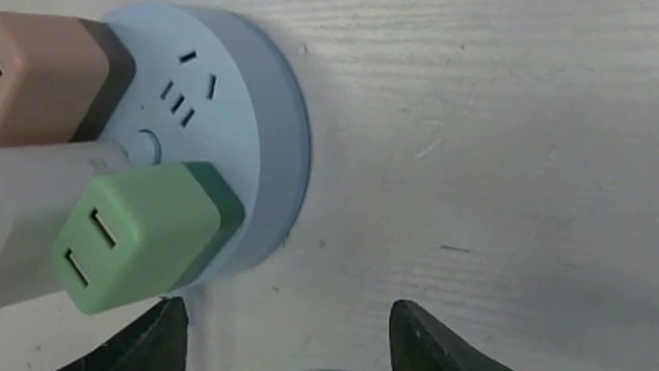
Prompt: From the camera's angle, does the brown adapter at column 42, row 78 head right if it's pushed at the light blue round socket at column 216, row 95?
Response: yes

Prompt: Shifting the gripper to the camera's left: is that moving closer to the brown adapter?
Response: yes

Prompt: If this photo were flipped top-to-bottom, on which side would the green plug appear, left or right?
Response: left

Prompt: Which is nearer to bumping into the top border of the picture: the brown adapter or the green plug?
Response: the brown adapter

